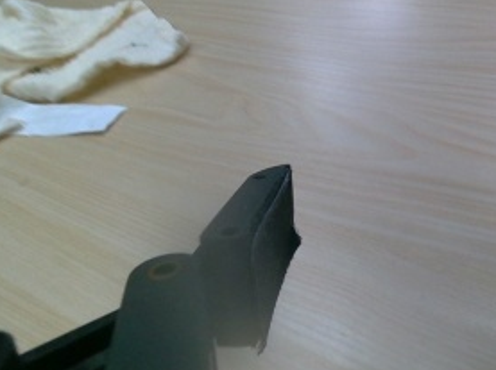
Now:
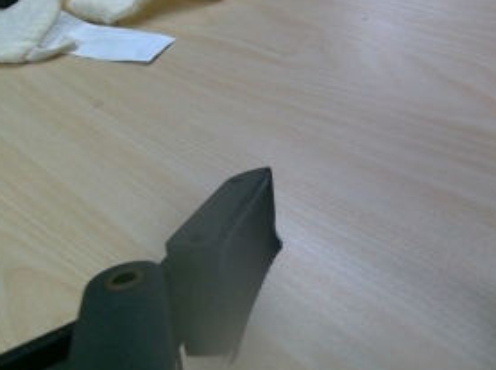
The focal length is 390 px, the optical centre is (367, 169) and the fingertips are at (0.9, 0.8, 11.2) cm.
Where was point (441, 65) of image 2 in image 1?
[368, 118]
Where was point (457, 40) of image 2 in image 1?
[383, 94]
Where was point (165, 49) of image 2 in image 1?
[119, 117]
